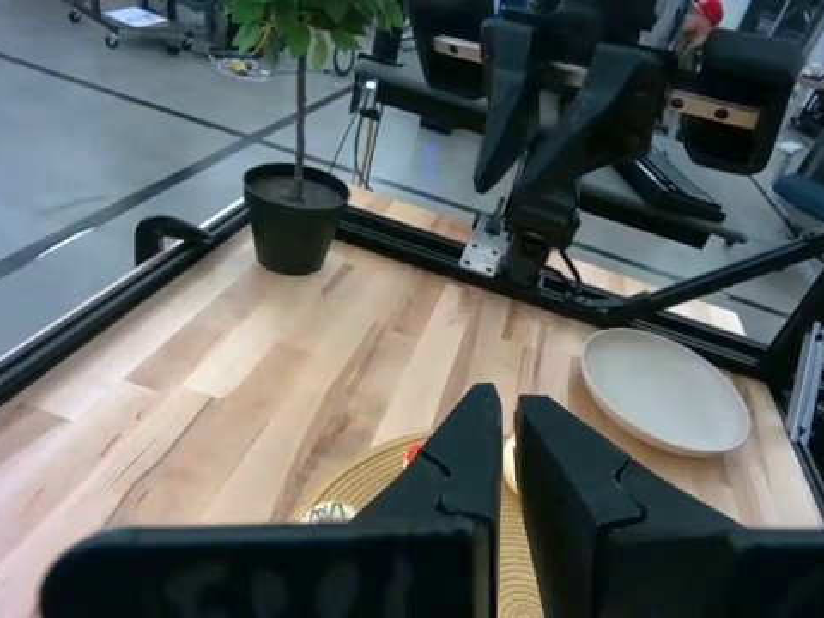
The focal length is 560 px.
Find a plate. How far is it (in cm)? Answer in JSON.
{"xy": [658, 388], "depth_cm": 64.8}
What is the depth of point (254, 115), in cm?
340.7
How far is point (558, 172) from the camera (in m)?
0.245
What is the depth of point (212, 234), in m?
0.655
